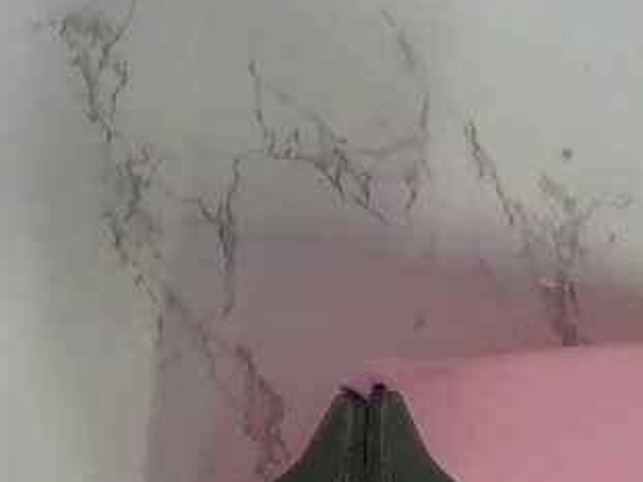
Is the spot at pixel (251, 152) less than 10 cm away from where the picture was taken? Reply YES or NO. NO.
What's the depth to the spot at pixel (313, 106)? Around 19.9 cm.
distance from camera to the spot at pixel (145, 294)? Around 19.3 cm.
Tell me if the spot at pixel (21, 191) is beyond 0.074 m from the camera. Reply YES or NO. YES.
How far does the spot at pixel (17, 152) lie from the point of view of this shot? Around 17.9 cm.
